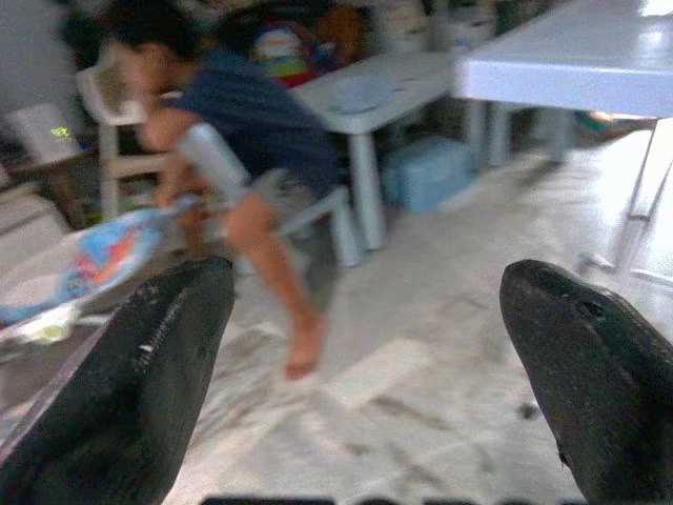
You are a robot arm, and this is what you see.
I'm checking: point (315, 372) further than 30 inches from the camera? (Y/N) Y
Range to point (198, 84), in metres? around 0.897 metres
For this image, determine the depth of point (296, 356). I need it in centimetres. around 105.1 centimetres
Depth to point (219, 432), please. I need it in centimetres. around 94.2 centimetres
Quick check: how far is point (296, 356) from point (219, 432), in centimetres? around 24.0 centimetres
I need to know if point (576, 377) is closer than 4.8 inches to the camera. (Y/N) Y
